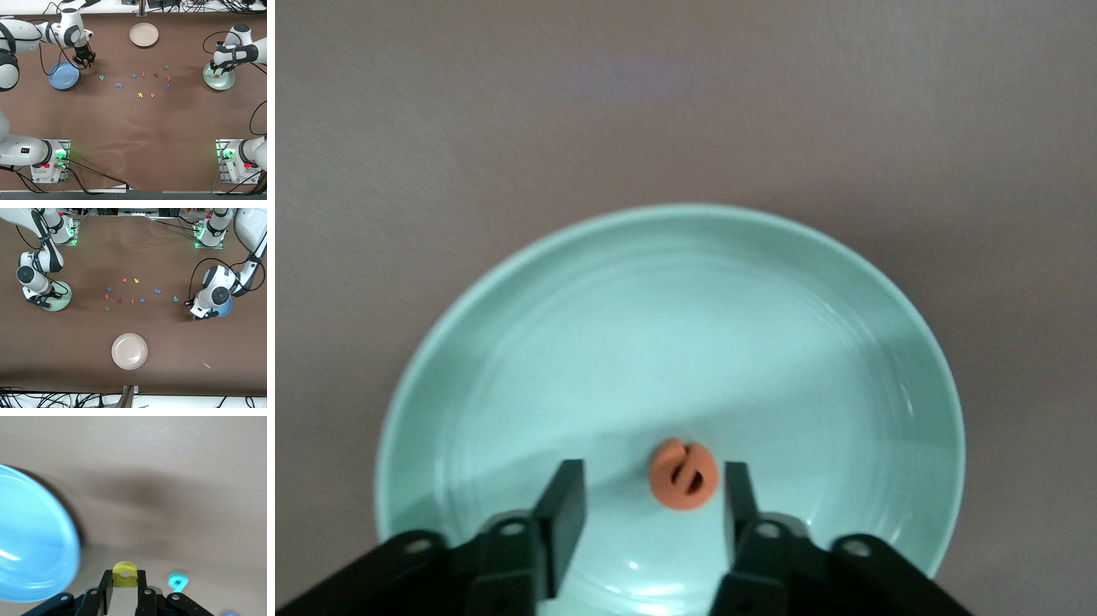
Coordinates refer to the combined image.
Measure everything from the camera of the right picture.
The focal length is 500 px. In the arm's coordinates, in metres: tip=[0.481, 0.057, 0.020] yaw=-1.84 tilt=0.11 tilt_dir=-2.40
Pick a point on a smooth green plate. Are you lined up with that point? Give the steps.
Smooth green plate: pixel (505, 372)
Where the gripper would land: (654, 466)
Error right in the picture ≈ -0.049 m
Error up in the picture ≈ 0.038 m
Picture right, in the arm's axes = (cos(yaw), sin(yaw)) = (cos(-1.84), sin(-1.84)) = (-0.266, -0.964)
Picture up, in the arm's axes = (-sin(yaw), cos(yaw)) = (0.964, -0.266)
Move = error right × picture right + error up × picture up = -0.049 × (-0.266, -0.964) + 0.038 × (0.964, -0.266) = (0.050, 0.037) m
Target = tip + move = (0.481, 0.057) + (0.050, 0.037) = (0.531, 0.094) m
Length of the move = √(0.050² + 0.037²) = 0.062 m
Lined up (within 0.02 m)? 0.062 ≥ 0.02, so no
